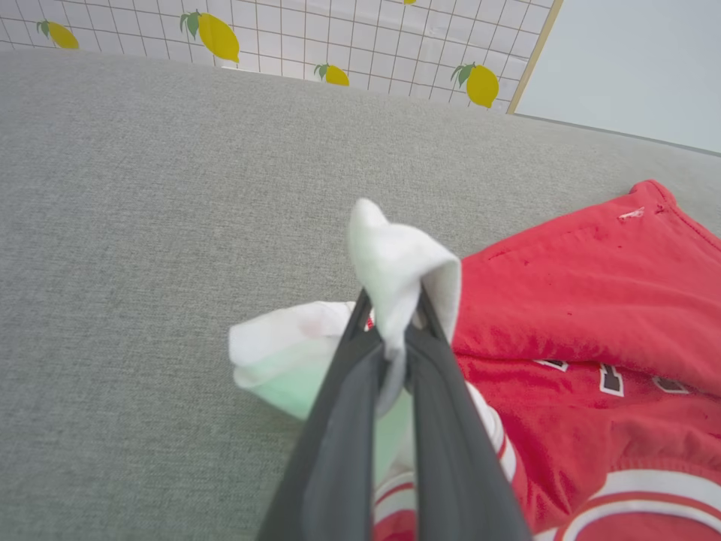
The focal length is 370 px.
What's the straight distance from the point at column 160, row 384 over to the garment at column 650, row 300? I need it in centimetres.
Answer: 25.7
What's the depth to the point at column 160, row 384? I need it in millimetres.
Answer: 153
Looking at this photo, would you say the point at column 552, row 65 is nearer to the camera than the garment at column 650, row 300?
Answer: Nope.
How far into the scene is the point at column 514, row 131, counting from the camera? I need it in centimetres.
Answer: 34.5
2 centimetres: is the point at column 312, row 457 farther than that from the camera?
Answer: Yep.
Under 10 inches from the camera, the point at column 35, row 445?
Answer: Yep.
